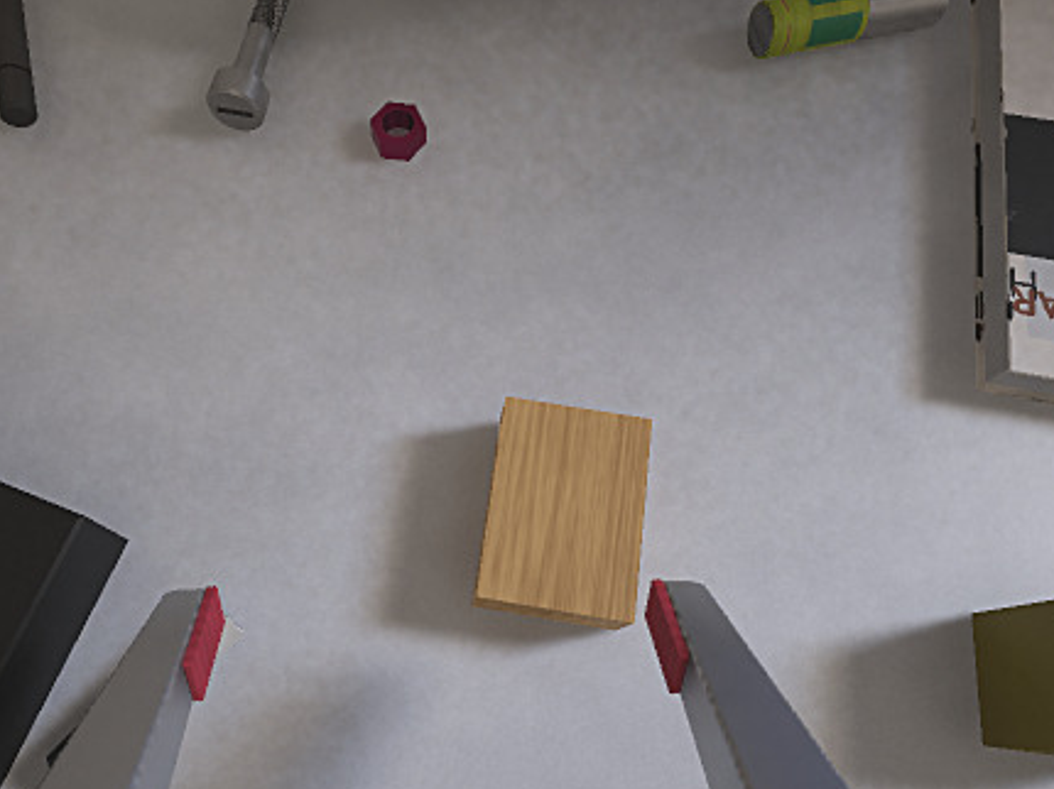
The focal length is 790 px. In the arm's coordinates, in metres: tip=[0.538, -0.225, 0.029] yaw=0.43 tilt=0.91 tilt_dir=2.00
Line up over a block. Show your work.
Block: at (564, 515)
Where the gripper would land, going straight down: (432, 623)
Offset right in the picture ≈ 0.028 m
Offset up in the picture ≈ 0.019 m
Picture right, in the arm's axes = (cos(yaw), sin(yaw)) = (cos(0.43), sin(0.43)) = (0.909, 0.417)
Picture up, in the arm's axes = (-sin(yaw), cos(yaw)) = (-0.417, 0.909)
Move = offset right × picture right + offset up × picture up = 0.028 × (0.909, 0.417) + 0.019 × (-0.417, 0.909) = (0.018, 0.029) m
New position = tip + move = (0.538, -0.225) + (0.018, 0.029) = (0.556, -0.196) m
Distance to move = √(0.018² + 0.029²) = 0.034 m
Lined up to begin with (within 0.02 m)? 0.034 ≥ 0.02, so no
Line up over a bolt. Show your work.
Bolt: at (243, 82)
Where the gripper would land, going straight down: (432, 623)
Offset right in the picture ≈ -0.047 m
Offset up in the picture ≈ 0.134 m
Picture right, in the arm's axes = (cos(yaw), sin(yaw)) = (cos(0.43), sin(0.43)) = (0.909, 0.417)
Picture up, in the arm's axes = (-sin(yaw), cos(yaw)) = (-0.417, 0.909)
Move = offset right × picture right + offset up × picture up = -0.047 × (0.909, 0.417) + 0.134 × (-0.417, 0.909) = (-0.099, 0.102) m
New position = tip + move = (0.538, -0.225) + (-0.099, 0.102) = (0.439, -0.123) m
Distance to move = √((-0.099)² + 0.102²) = 0.142 m
Lined up to begin with (within 0.02 m)? 0.142 ≥ 0.02, so no
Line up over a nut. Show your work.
Nut: at (390, 121)
Where the gripper would land, going straight down: (432, 623)
Offset right in the picture ≈ -0.009 m
Offset up in the picture ≈ 0.131 m
Picture right, in the arm's axes = (cos(yaw), sin(yaw)) = (cos(0.43), sin(0.43)) = (0.909, 0.417)
Picture up, in the arm's axes = (-sin(yaw), cos(yaw)) = (-0.417, 0.909)
Move = offset right × picture right + offset up × picture up = -0.009 × (0.909, 0.417) + 0.131 × (-0.417, 0.909) = (-0.063, 0.115) m
New position = tip + move = (0.538, -0.225) + (-0.063, 0.115) = (0.475, -0.110) m
Distance to move = √((-0.063)² + 0.115²) = 0.131 m
Lined up to begin with (within 0.02 m)? 0.131 ≥ 0.02, so no
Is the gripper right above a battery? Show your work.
Battery: at (846, 13)
Where the gripper would land, going straight down: (432, 623)
Offset right in the picture ≈ 0.112 m
Offset up in the picture ≈ 0.155 m
Picture right, in the arm's axes = (cos(yaw), sin(yaw)) = (cos(0.43), sin(0.43)) = (0.909, 0.417)
Picture up, in the arm's axes = (-sin(yaw), cos(yaw)) = (-0.417, 0.909)
Move = offset right × picture right + offset up × picture up = 0.112 × (0.909, 0.417) + 0.155 × (-0.417, 0.909) = (0.037, 0.188) m
New position = tip + move = (0.538, -0.225) + (0.037, 0.188) = (0.575, -0.037) m
Distance to move = √(0.037² + 0.188²) = 0.192 m
Lined up (within 0.02 m)? 0.192 ≥ 0.02, so no
